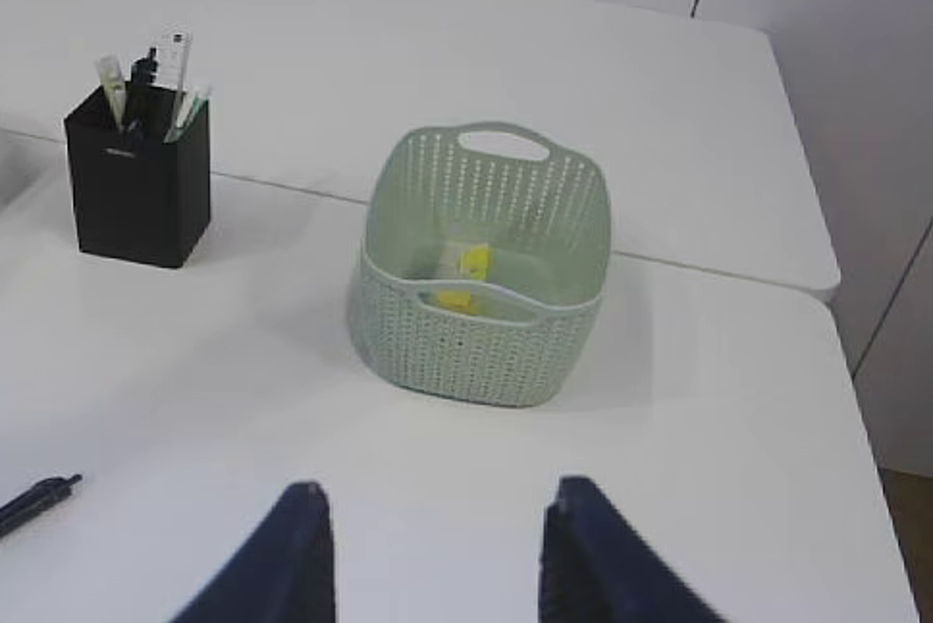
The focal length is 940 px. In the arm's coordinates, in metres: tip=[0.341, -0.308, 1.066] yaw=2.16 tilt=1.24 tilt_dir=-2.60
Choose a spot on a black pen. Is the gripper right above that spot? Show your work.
Black pen: at (47, 490)
Spot straight below the gripper: below the image
Offset right in the image: about -0.154 m
Offset up in the image: about 0.230 m
Image right, in the arm's axes = (cos(yaw), sin(yaw)) = (cos(2.16), sin(2.16)) = (-0.556, 0.831)
Image up, in the arm's axes = (-sin(yaw), cos(yaw)) = (-0.831, -0.556)
Move = offset right * image right + offset up * image up = -0.154 * (-0.556, 0.831) + 0.230 * (-0.831, -0.556) = (-0.106, -0.256) m
New position = tip + move = (0.341, -0.308) + (-0.106, -0.256) = (0.235, -0.564) m
Length of the move = sqrt((-0.106)^2 + (-0.256)^2) = 0.277 m
Lined up (within 0.02 m)? 0.277 >= 0.02, so no
